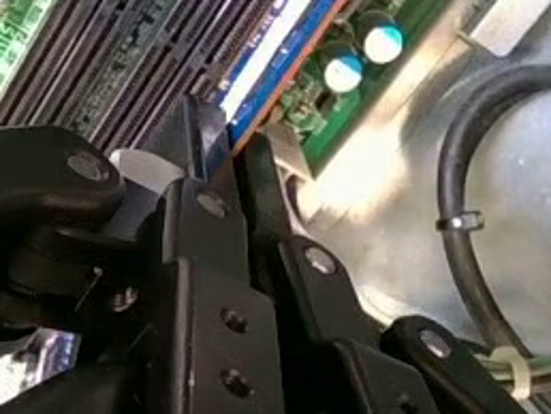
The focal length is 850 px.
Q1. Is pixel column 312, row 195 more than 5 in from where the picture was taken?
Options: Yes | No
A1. Yes

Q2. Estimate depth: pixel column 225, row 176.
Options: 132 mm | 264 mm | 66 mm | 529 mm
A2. 132 mm

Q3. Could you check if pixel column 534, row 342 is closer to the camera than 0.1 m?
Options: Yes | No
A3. No

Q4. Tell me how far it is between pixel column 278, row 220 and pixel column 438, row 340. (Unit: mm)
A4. 30 mm.

